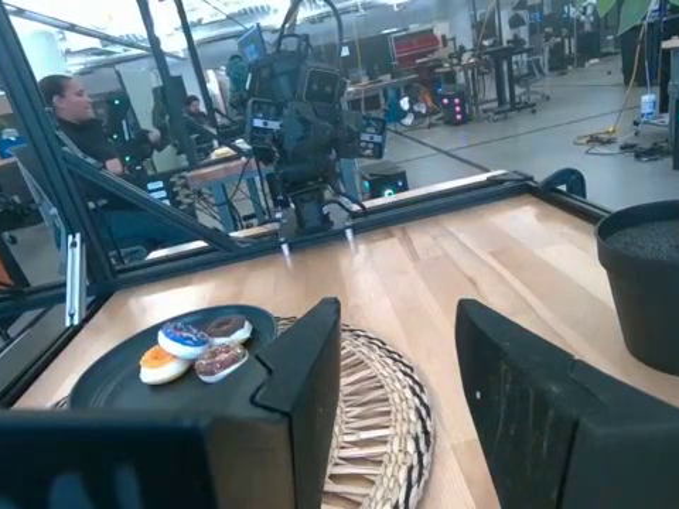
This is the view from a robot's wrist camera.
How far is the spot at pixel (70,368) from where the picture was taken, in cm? 54.0 cm
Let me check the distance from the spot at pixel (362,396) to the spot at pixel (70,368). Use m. 0.376 m
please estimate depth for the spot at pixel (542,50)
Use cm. 414.3 cm
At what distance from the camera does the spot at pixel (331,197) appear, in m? 0.752 m
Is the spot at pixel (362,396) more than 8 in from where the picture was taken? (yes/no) yes
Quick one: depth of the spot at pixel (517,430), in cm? 7.6 cm
